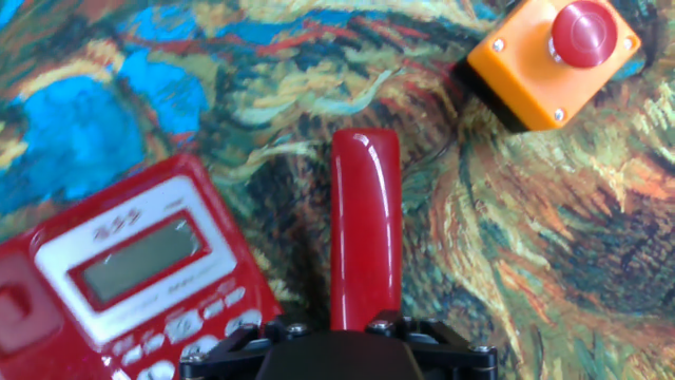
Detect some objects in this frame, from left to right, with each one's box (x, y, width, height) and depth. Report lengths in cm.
1. red digital timer: [0, 155, 282, 225]; 28.2 cm
2. emergency stop button: [0, 253, 63, 104]; 27.8 cm
3. emergency stop button: [552, 0, 66, 69]; 27.4 cm

